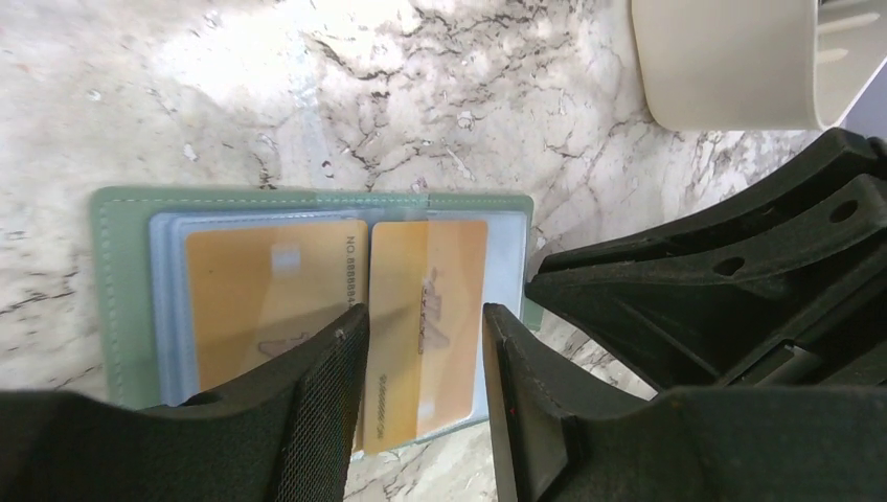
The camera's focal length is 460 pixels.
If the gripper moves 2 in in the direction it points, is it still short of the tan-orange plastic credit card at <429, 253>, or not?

no

